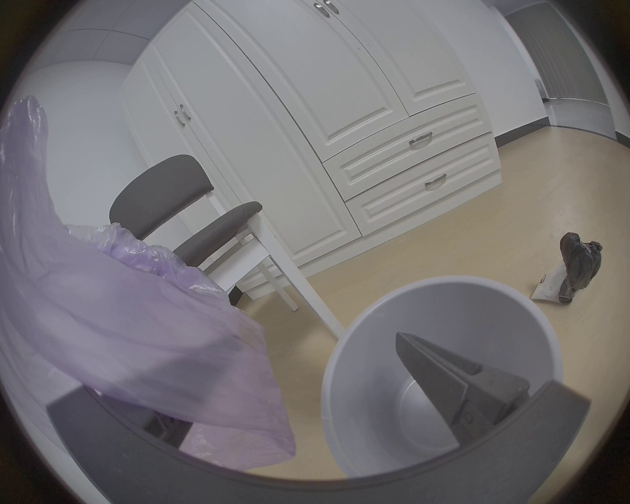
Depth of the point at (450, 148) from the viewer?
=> Roughly 20.3 inches.
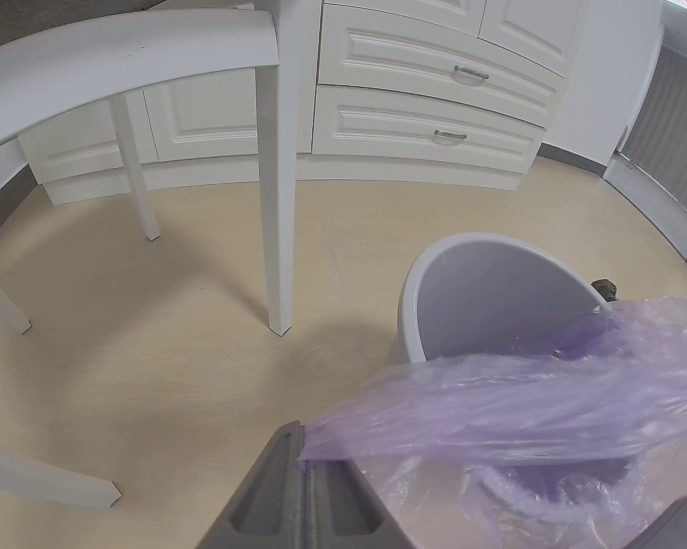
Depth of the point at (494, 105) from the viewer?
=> Roughly 27.1 inches.
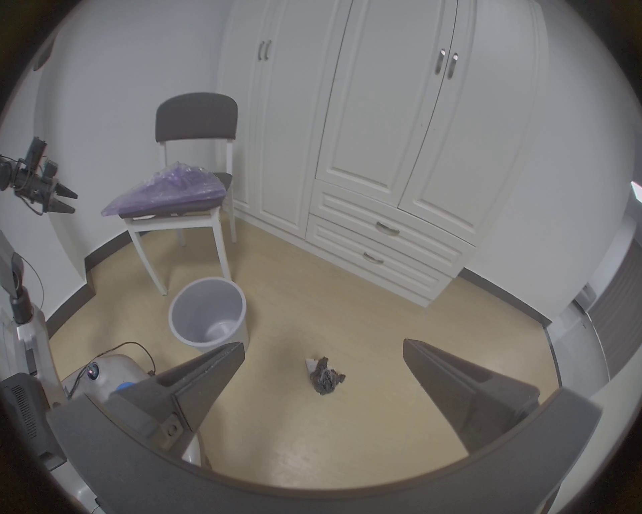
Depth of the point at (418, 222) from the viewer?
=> Roughly 26.2 inches.
